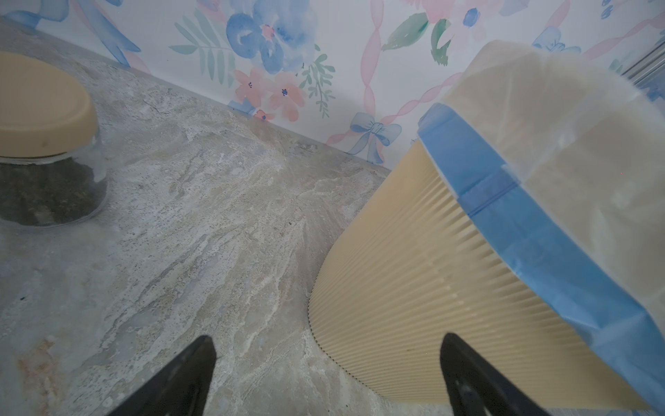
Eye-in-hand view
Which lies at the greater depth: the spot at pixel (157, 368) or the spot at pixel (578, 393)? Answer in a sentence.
Of the two, the spot at pixel (157, 368) and the spot at pixel (578, 393), the farther is the spot at pixel (157, 368).
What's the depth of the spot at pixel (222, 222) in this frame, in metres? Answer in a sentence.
The z-distance from the camera to the spot at pixel (222, 222) is 0.311 meters.
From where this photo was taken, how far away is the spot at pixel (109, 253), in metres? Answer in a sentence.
The camera sees the spot at pixel (109, 253) at a depth of 0.232 meters.
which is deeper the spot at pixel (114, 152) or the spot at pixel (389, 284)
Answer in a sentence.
Comparing how far the spot at pixel (114, 152) and the spot at pixel (389, 284) are from the camera, the farther is the spot at pixel (114, 152).
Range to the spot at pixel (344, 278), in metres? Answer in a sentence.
Measured from the camera, the spot at pixel (344, 278) is 0.244 meters away.
